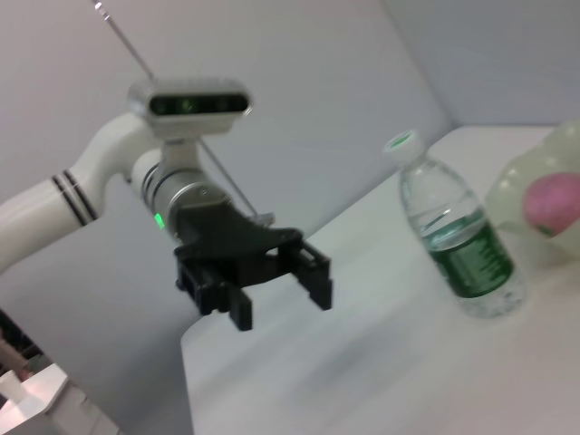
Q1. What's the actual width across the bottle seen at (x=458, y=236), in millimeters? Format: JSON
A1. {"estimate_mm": 57}

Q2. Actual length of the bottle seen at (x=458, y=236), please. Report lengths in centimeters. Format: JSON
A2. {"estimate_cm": 18.1}

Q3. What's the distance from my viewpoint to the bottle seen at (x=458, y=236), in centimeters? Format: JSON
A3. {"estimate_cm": 45.6}

